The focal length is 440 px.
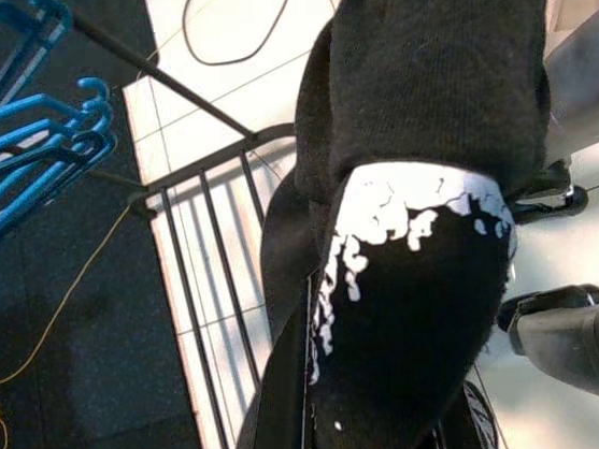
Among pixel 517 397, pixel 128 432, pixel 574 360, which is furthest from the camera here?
pixel 128 432

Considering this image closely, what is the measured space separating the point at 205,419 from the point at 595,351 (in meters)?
0.768

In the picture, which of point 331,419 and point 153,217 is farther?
point 153,217

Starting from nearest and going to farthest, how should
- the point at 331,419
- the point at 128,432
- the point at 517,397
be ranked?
the point at 331,419
the point at 517,397
the point at 128,432

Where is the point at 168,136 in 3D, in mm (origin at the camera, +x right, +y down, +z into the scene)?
(-313, -210, 1052)

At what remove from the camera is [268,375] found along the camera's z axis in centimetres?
7.2

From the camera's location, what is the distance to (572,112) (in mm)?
338

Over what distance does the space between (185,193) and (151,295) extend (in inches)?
9.67

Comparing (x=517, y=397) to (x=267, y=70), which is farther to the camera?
(x=267, y=70)

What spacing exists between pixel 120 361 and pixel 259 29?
0.823 meters

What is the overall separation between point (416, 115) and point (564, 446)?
0.814 m

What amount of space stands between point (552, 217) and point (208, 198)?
64.3 cm

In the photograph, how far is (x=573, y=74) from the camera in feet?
1.049

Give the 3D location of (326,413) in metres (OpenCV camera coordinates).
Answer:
(0.004, 0.027, 0.063)

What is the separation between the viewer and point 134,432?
95.4cm

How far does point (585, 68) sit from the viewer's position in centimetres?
30.6

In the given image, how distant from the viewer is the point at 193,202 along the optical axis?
3.345 ft

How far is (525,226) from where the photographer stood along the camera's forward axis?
74.5 centimetres

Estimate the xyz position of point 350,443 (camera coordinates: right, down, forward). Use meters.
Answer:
(0.007, 0.030, 0.061)

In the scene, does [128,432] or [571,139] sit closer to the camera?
[571,139]

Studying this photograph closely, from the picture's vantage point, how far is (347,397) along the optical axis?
6.2 centimetres

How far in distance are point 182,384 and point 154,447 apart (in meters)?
0.144

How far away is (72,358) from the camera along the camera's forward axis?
106.1 centimetres
